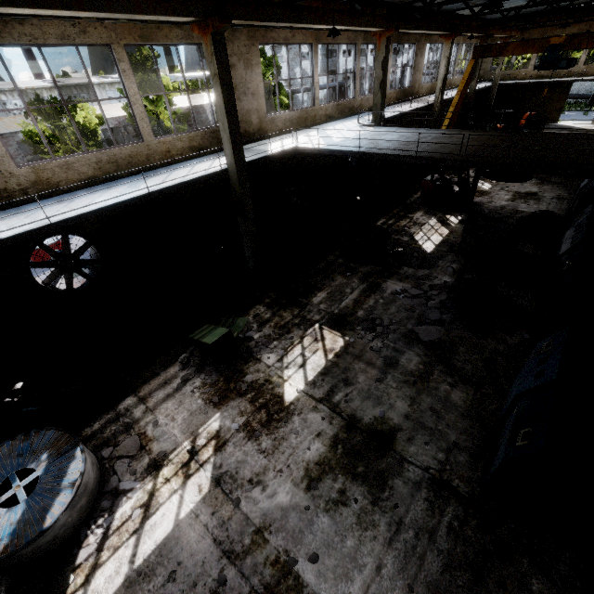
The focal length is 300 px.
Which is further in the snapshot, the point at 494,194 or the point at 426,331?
the point at 494,194

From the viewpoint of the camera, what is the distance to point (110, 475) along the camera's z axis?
6.29 meters

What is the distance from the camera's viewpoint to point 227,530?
17.6 feet

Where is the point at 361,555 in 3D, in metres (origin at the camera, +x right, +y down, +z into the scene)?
(1.08, 4.31, 4.96)

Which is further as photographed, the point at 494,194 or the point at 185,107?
the point at 185,107

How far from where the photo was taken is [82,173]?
30.6 ft

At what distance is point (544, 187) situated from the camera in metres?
17.7

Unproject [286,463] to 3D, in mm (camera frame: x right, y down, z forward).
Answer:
(-223, 3488, 6219)

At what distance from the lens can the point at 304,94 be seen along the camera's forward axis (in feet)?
163

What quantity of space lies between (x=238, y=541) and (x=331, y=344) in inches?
198

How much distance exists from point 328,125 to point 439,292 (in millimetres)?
11695

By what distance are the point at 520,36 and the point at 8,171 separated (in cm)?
4496

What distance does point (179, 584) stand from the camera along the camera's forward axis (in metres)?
4.84

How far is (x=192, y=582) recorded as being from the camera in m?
4.85

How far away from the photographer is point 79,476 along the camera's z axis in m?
5.40

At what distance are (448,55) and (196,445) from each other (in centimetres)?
2614

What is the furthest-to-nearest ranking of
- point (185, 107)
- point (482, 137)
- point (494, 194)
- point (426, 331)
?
point (185, 107) → point (494, 194) → point (482, 137) → point (426, 331)

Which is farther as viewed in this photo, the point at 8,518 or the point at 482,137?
the point at 482,137

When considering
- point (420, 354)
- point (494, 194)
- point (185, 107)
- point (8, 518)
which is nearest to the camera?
point (8, 518)

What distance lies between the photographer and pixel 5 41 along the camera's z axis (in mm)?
7273

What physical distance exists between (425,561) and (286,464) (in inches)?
111

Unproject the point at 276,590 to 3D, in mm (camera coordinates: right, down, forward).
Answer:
(-330, 4644, 4695)

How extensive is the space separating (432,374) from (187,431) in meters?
6.21
